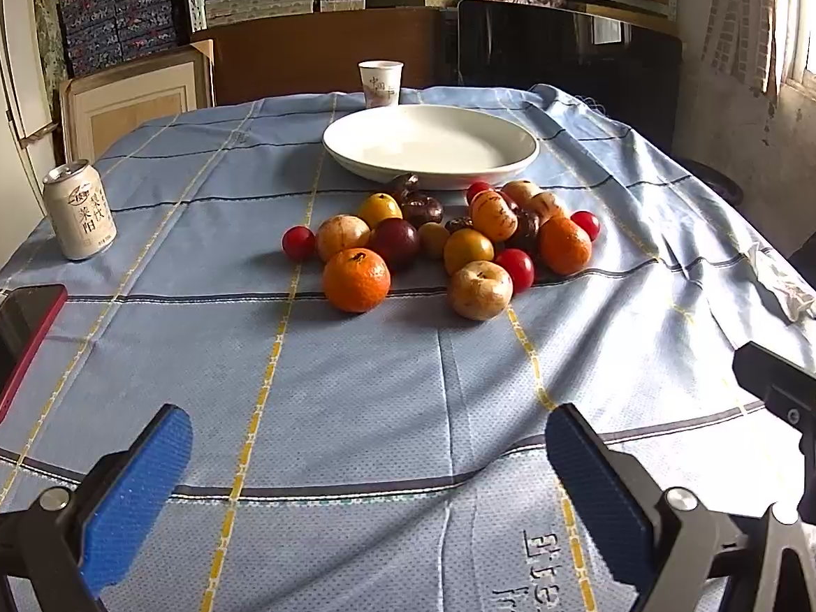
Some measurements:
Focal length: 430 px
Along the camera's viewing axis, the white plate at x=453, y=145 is 53.2cm out.
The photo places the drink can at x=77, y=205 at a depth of 33.6cm.
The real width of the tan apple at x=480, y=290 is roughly 4.4cm.
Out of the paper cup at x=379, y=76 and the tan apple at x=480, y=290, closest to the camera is the tan apple.
